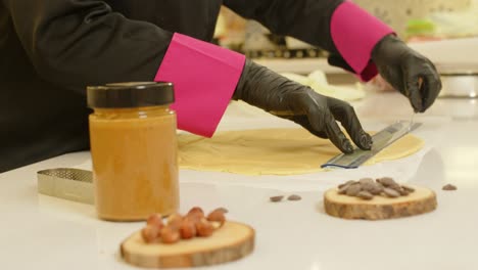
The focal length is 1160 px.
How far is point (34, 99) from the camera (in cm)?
150.0
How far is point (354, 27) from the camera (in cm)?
179.8
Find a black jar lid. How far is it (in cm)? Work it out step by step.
Position in the image: (130, 94)
Endpoints: (87, 97), (174, 93)
Apparent span = sqrt((174 - 87)**2 + (97 - 93)**2) = 87 px
Physical span ~ 8.1 cm
Depth = focal length * physical span / apparent span = 1160 * 8.1 / 87 = 108.0 cm
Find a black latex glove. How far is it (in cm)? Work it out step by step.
Position in the image: (301, 106)
Endpoints: (241, 76), (371, 141)
Apparent span = sqrt((371 - 241)**2 + (141 - 76)**2) = 145 px
Physical span ~ 17.2 cm
Depth = focal length * physical span / apparent span = 1160 * 17.2 / 145 = 137.6 cm
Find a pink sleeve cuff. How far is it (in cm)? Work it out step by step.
Position in the image: (200, 82)
Endpoints: (195, 39), (206, 136)
Apparent span = sqrt((206 - 195)**2 + (136 - 39)**2) = 98 px
Physical span ~ 11.6 cm
Depth = focal length * physical span / apparent span = 1160 * 11.6 / 98 = 137.3 cm
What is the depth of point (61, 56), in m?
1.34
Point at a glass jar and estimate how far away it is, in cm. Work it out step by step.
Position in the image: (134, 150)
Endpoints: (130, 83), (137, 219)
Apparent span = sqrt((137 - 130)**2 + (219 - 83)**2) = 136 px
Physical span ~ 12.8 cm
Depth = focal length * physical span / apparent span = 1160 * 12.8 / 136 = 109.2 cm
